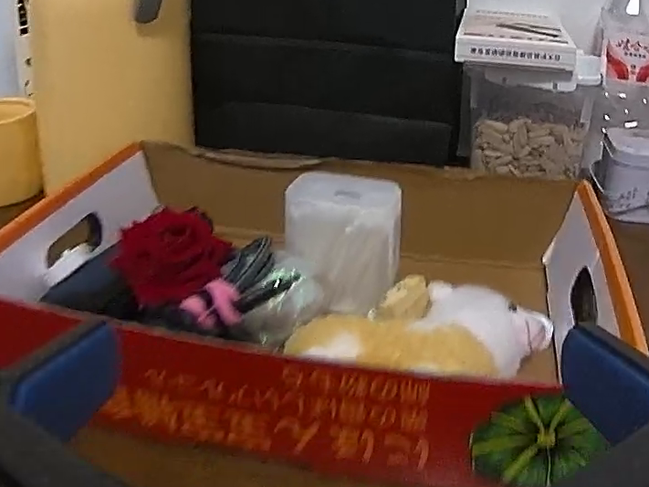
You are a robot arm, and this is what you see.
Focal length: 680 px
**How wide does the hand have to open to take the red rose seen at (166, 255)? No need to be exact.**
about 5 centimetres

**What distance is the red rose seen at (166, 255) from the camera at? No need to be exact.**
about 32 centimetres

